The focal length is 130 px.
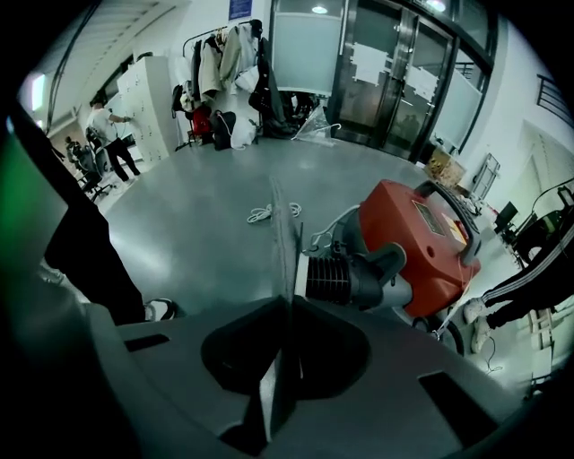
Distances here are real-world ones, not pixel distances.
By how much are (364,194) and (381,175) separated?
604 mm

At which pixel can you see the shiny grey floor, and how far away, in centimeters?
[198,205], 79.4 centimeters

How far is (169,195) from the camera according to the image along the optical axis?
852 millimetres

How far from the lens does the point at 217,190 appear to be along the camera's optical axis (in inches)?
35.31

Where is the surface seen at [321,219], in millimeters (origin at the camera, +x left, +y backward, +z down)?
(-188, -766, -58)

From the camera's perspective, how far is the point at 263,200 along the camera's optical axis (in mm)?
845

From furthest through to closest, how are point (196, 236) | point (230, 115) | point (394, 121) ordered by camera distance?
point (394, 121), point (230, 115), point (196, 236)

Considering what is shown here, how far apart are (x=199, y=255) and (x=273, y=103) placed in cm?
184.0

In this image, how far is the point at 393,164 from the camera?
1561 mm

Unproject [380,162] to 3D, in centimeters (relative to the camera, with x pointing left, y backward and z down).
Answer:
(-123.2, -151.2, -89.5)

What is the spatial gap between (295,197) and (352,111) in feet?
6.450

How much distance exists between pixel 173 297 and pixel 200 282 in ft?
0.477

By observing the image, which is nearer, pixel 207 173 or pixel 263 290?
pixel 263 290

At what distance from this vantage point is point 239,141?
1.401m

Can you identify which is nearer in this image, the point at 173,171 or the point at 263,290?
the point at 263,290

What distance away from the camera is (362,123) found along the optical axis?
5.469ft

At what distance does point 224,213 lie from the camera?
75.7cm

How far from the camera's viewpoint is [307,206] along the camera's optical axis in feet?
2.711
